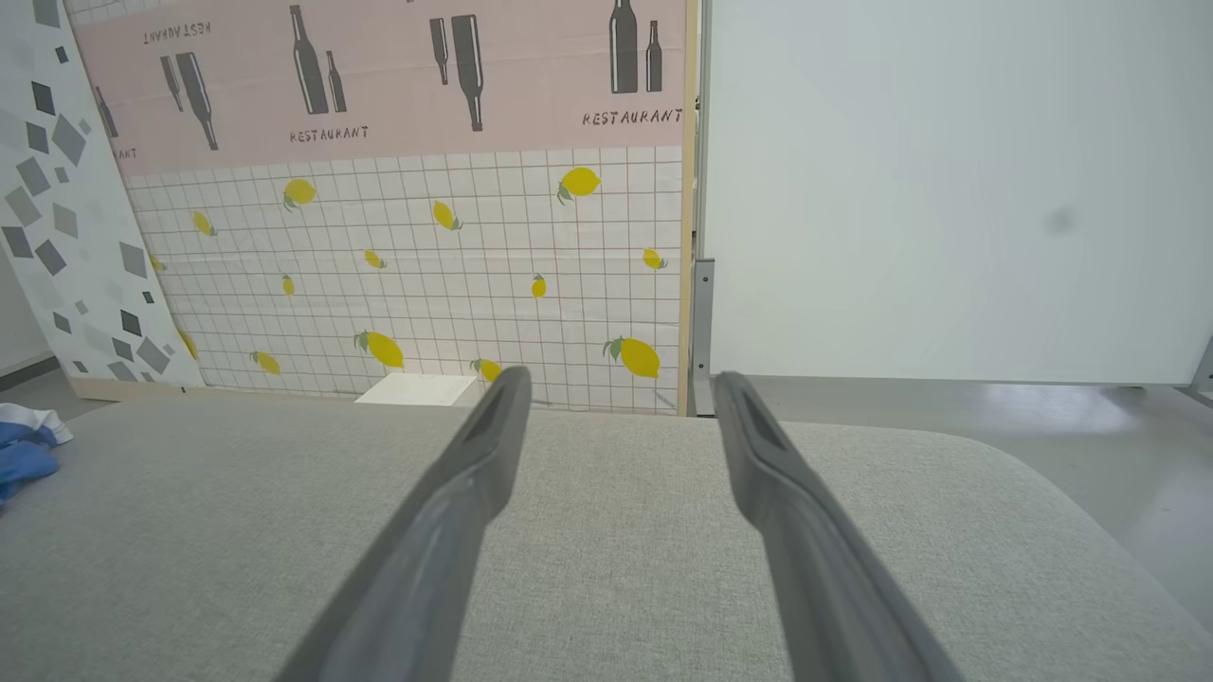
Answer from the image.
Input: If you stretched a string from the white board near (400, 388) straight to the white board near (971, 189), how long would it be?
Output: 1.244 meters
